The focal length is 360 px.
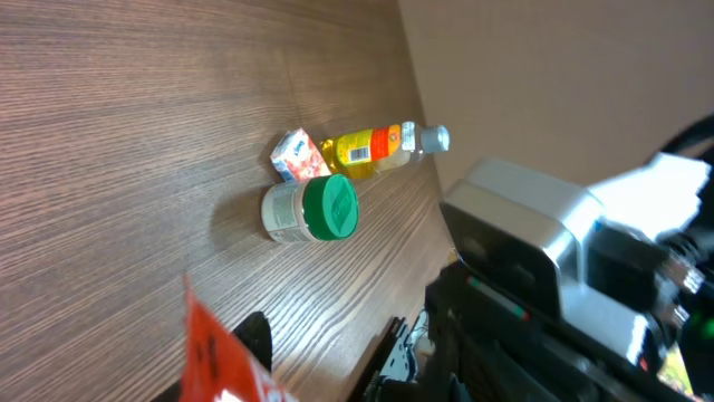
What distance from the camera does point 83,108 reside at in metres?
0.248

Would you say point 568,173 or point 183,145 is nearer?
point 183,145

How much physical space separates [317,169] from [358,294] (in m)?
0.202

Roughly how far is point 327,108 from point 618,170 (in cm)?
60.2

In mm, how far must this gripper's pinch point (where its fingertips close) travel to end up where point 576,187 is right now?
71

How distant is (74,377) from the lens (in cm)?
22.7

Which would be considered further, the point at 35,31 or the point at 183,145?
the point at 183,145

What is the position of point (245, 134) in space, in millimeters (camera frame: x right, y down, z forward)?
(-116, -70, 374)

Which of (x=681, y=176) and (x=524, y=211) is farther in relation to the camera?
(x=681, y=176)

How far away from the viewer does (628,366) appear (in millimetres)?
120

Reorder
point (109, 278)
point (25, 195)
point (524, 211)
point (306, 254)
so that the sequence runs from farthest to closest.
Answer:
1. point (306, 254)
2. point (109, 278)
3. point (25, 195)
4. point (524, 211)

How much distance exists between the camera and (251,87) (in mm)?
387

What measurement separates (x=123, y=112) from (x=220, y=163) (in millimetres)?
91

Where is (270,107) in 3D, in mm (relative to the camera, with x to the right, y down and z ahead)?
(-99, -107, 409)

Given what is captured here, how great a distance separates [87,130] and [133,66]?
2.59 inches

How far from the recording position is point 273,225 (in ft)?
1.203

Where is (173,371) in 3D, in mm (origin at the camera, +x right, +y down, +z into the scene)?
(-145, 132, 281)

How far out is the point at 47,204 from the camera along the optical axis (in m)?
0.225

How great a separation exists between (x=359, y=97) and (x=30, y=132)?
441 mm

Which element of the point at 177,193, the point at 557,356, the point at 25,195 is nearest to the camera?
the point at 557,356

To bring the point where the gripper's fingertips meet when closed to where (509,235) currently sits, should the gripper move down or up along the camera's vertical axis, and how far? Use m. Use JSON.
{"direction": "up", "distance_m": 0.025}

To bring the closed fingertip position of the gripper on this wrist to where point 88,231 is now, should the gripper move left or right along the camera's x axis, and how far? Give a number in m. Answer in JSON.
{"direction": "left", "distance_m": 0.181}

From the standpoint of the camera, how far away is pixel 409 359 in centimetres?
58.2

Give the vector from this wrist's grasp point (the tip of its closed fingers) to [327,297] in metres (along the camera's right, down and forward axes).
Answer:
(-0.038, 0.087, 0.365)

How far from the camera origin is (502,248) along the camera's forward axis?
4.34 inches

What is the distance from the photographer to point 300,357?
0.406m

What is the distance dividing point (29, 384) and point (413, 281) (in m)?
0.567
